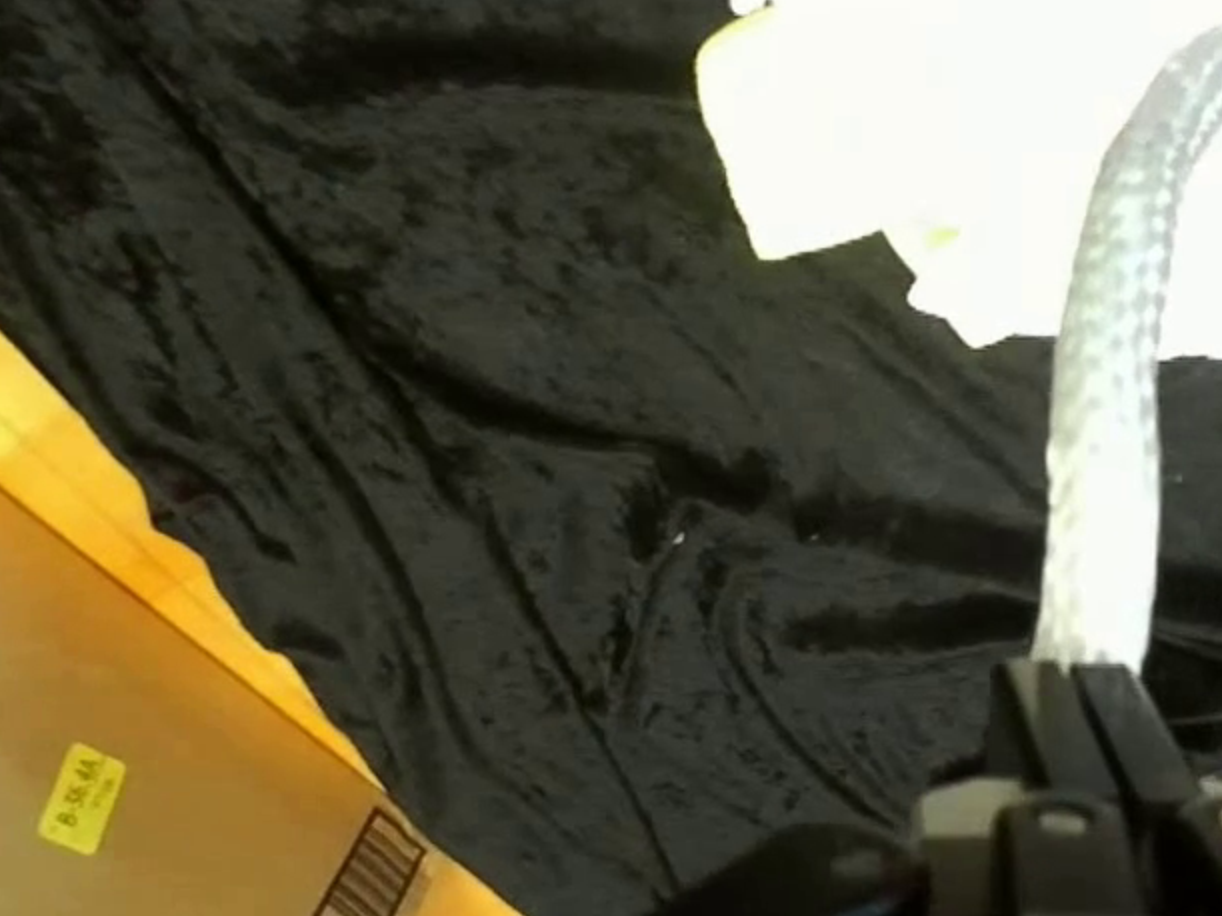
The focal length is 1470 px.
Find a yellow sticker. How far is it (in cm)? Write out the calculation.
Position in the image: (91, 775)
Edge pixels: (64, 847), (101, 754)
Apparent size = sqrt((101 - 64)^2 + (847 - 754)^2) = 100 px
Real size: about 4.4 cm
Depth = focal length * real size / apparent size = 1470 * 4.4 / 100 = 64.7 cm
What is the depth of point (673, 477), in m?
0.597
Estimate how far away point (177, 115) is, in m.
0.550
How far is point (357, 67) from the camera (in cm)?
52.9
